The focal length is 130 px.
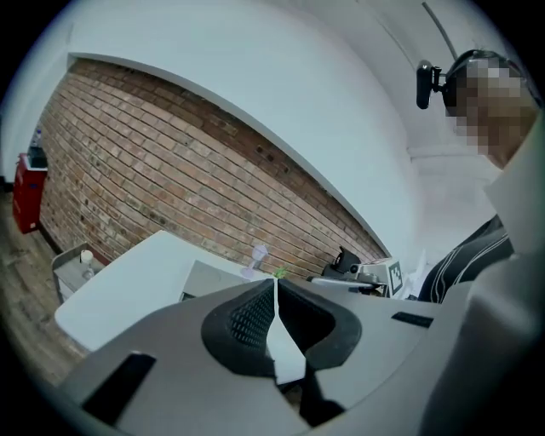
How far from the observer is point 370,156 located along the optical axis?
2.635 ft

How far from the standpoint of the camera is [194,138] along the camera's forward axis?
52.5 centimetres

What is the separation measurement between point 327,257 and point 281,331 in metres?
0.752

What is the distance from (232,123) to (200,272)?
2.330 feet

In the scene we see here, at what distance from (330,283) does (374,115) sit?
1.416 metres

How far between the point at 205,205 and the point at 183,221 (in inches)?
5.61

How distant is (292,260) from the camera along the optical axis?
0.849 metres

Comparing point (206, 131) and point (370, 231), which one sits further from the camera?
point (370, 231)

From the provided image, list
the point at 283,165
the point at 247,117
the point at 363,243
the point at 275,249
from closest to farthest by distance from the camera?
the point at 247,117, the point at 283,165, the point at 275,249, the point at 363,243

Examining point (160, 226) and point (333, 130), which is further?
point (333, 130)

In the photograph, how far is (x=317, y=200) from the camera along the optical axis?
846mm

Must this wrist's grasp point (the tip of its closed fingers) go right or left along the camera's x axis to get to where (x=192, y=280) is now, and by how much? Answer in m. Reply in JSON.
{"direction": "left", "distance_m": 0.246}

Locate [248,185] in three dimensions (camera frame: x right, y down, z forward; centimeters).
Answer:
(-13.4, -17.0, 66.6)

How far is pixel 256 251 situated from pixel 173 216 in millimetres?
461

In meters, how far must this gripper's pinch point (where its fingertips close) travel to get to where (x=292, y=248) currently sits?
0.748

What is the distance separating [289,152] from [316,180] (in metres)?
0.252

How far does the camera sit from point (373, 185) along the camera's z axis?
87.0 centimetres

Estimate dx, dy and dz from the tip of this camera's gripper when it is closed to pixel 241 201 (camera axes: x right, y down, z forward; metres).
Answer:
(-0.177, -0.137, 0.557)

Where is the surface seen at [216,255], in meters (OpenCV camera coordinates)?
(-0.309, 0.213, 0.654)

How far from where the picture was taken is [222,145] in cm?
58.2

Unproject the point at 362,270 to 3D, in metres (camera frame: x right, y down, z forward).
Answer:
(0.174, 0.105, 0.211)

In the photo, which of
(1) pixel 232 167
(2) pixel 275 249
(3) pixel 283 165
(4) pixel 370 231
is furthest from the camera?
(4) pixel 370 231

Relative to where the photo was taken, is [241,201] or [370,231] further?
[370,231]

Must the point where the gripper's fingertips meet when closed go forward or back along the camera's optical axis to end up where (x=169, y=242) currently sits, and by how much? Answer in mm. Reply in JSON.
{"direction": "forward", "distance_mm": 380}

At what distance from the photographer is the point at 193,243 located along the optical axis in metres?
0.607

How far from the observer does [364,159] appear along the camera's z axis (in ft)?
2.575

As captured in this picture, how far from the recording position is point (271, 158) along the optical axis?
26.97 inches
